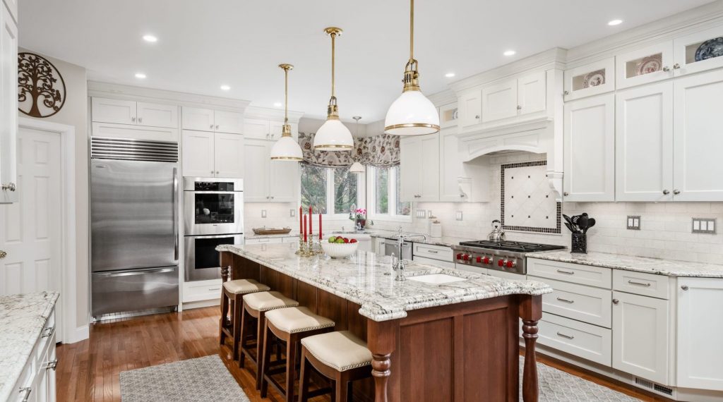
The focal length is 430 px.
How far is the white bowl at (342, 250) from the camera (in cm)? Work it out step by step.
Opposite edges: (321, 245), (358, 245)
True size ~ 26.7 cm
Size in pixels = 358 - 321 = 37 px
Distance from the camera = focal length * true size / size in pixels = 430 * 26.7 / 37 = 310.3 cm
